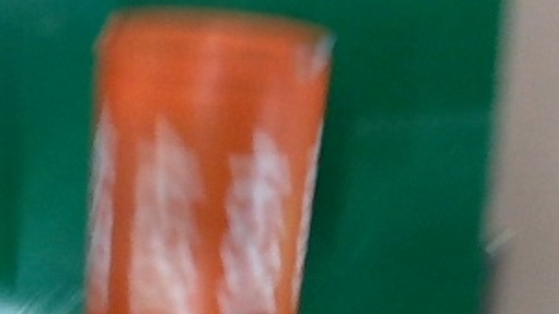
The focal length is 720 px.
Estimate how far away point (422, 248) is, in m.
0.17
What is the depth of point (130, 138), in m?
0.13
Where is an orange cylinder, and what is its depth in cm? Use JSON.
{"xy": [208, 95], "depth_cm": 12.2}
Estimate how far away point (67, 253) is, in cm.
16.8
